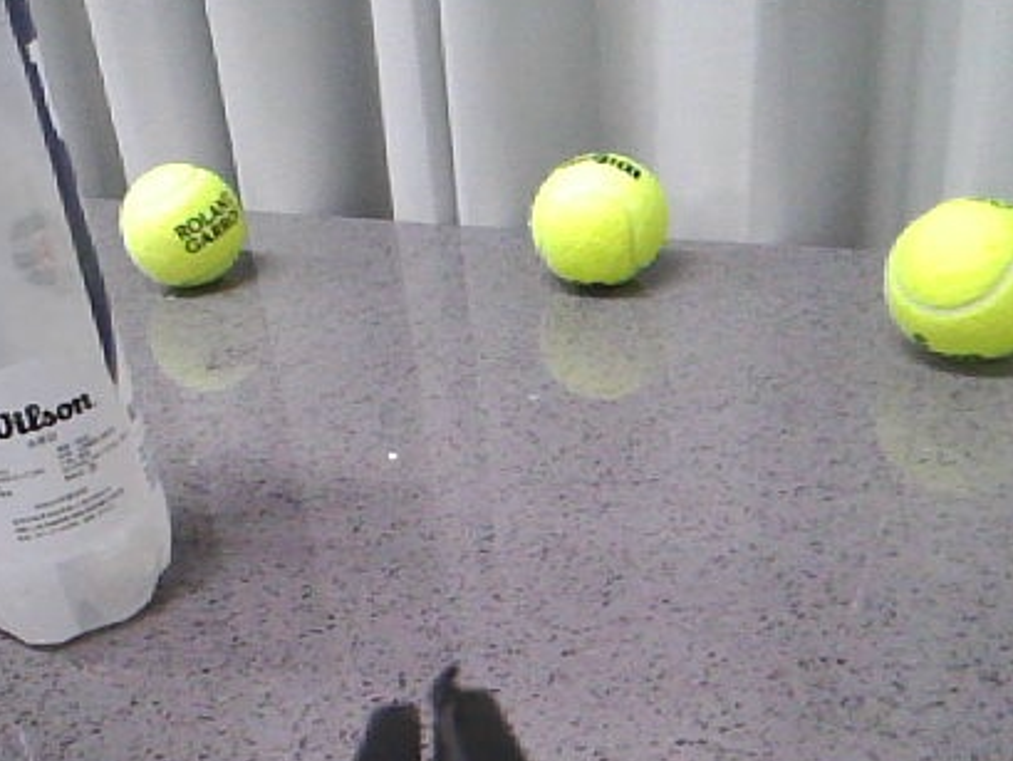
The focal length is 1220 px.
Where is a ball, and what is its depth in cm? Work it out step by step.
Position in the image: (974, 273)
Edge pixels: (974, 199), (974, 358)
Span in pixels = 358 - 199 = 159 px
Actual span ≈ 6.4 cm
Distance = focal length × actual span / span in pixels = 1220 × 6.4 / 159 = 49.1 cm
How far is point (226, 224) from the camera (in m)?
0.679
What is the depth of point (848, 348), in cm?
54.4
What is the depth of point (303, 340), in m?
0.615
